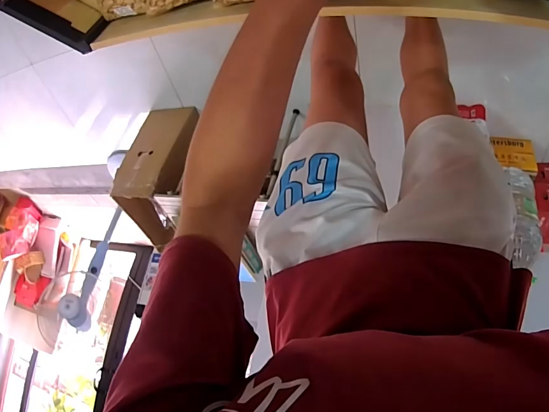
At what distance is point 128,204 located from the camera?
5.518ft

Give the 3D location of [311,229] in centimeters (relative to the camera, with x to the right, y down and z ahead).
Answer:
(5.4, 3.5, 57.4)

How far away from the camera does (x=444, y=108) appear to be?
0.667 m

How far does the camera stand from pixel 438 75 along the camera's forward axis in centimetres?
74.3

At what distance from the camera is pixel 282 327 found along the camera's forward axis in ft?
1.732

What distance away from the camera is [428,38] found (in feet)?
2.581

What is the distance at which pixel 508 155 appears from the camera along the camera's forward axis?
4.541 ft

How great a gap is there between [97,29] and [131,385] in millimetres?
677

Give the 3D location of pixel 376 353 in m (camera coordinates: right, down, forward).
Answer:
(0.079, 0.119, 0.294)

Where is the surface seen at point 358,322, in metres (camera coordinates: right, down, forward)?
(0.098, 0.141, 0.451)

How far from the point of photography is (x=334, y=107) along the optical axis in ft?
2.225

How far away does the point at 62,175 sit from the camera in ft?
8.922

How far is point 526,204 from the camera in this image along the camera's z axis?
1.219m
